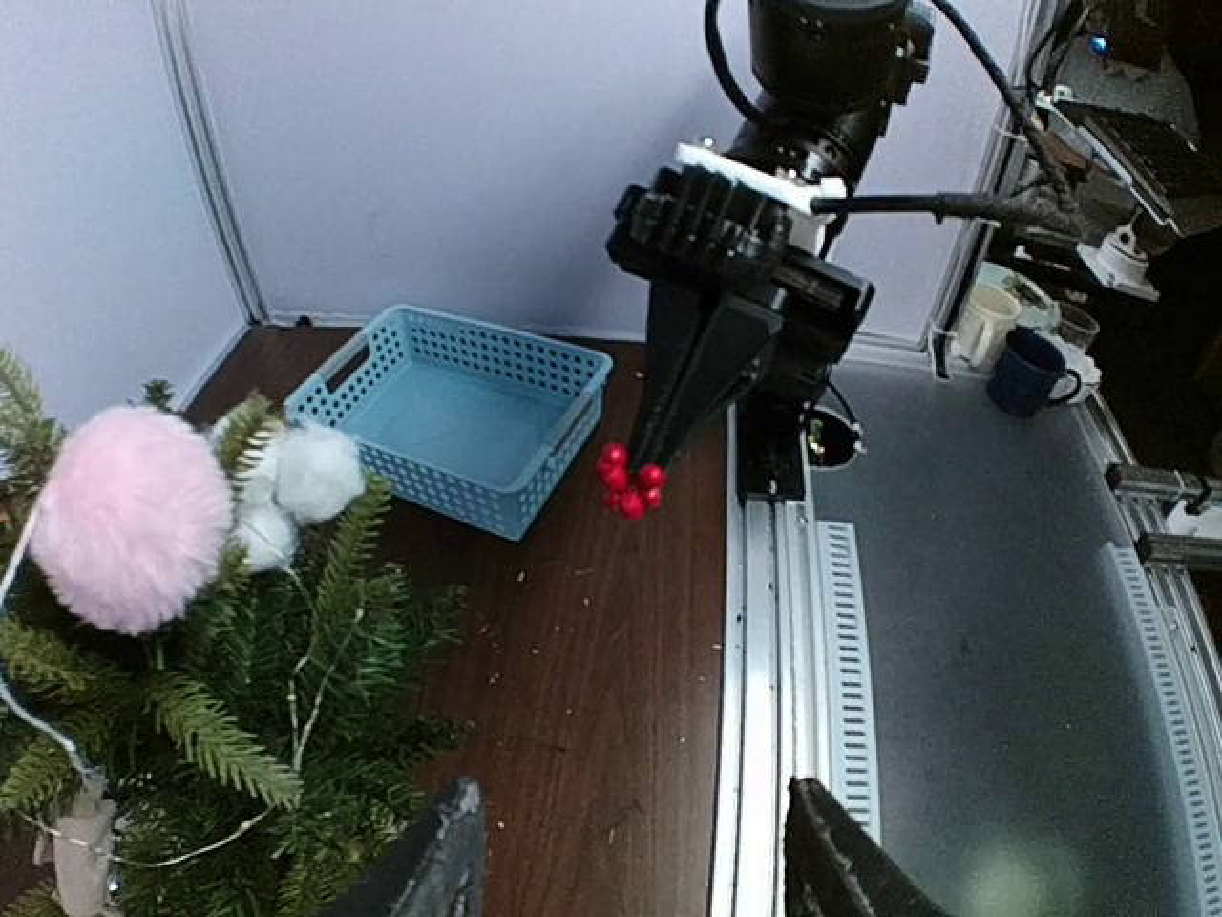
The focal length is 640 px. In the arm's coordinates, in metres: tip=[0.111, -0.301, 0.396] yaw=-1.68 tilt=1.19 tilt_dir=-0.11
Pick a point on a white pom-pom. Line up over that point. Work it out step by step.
White pom-pom: at (319, 478)
Where the gripper would land: below the image
Gap right in the image ≈ -0.120 m
Gap up in the image ≈ 0.130 m
Image right, in the arm's axes = (cos(yaw), sin(yaw)) = (cos(-1.68), sin(-1.68)) = (-0.109, -0.994)
Image up, in the arm's axes = (-sin(yaw), cos(yaw)) = (0.994, -0.109)
Move = gap right × image right + gap up × image up = -0.120 × (-0.109, -0.994) + 0.130 × (0.994, -0.109) = (0.142, 0.105) m
Goal = tip + move = (0.111, -0.301) + (0.142, 0.105) = (0.253, -0.196) m
Distance to move = √(0.142² + 0.105²) = 0.177 m
Lined up before the move (within 0.02 m)? 0.177 ≥ 0.02, so no
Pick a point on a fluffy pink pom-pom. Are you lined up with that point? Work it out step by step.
Fluffy pink pom-pom: at (134, 524)
Where the gripper would land: below the image
Gap right in the image ≈ -0.116 m
Gap up in the image ≈ 0.047 m
Image right, in the arm's axes = (cos(yaw), sin(yaw)) = (cos(-1.68), sin(-1.68)) = (-0.109, -0.994)
Image up, in the arm's axes = (-sin(yaw), cos(yaw)) = (0.994, -0.109)
Move = gap right × image right + gap up × image up = -0.116 × (-0.109, -0.994) + 0.047 × (0.994, -0.109) = (0.059, 0.110) m
Goal = tip + move = (0.111, -0.301) + (0.059, 0.110) = (0.170, -0.191) m
Distance to move = √(0.059² + 0.110²) = 0.125 m
Lined up (within 0.02 m)? 0.125 ≥ 0.02, so no
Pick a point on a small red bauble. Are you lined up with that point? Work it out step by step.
Small red bauble: at (652, 476)
Where the gripper would land: below the image
Gap right in the image ≈ 0.006 m
Gap up in the image ≈ 0.129 m
Image right, in the arm's axes = (cos(yaw), sin(yaw)) = (cos(-1.68), sin(-1.68)) = (-0.109, -0.994)
Image up, in the arm's axes = (-sin(yaw), cos(yaw)) = (0.994, -0.109)
Move = gap right × image right + gap up × image up = 0.006 × (-0.109, -0.994) + 0.129 × (0.994, -0.109) = (0.128, -0.020) m
Goal = tip + move = (0.111, -0.301) + (0.128, -0.020) = (0.239, -0.321) m
Distance to move = √(0.128² + (-0.020)²) = 0.130 m
Lined up (within 0.02 m)? 0.130 ≥ 0.02, so no
